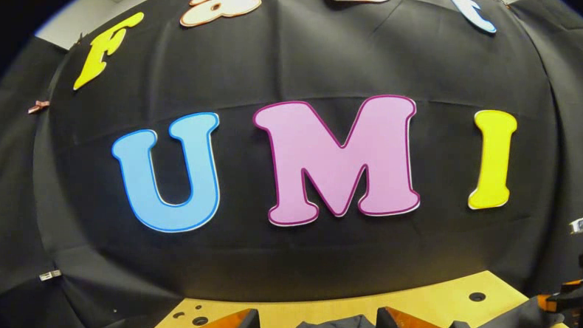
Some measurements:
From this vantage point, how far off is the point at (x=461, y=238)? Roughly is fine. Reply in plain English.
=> Seen from the camera, the point at (x=461, y=238) lies at a depth of 20 inches.
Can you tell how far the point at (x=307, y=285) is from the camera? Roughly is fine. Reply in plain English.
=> The camera is separated from the point at (x=307, y=285) by 23 inches.
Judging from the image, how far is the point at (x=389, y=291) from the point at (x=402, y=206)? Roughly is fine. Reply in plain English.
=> Between the point at (x=389, y=291) and the point at (x=402, y=206), the distance is 13 inches.
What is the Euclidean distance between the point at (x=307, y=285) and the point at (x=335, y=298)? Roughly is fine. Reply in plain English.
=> Measured point to point, the point at (x=307, y=285) and the point at (x=335, y=298) are 4 inches apart.
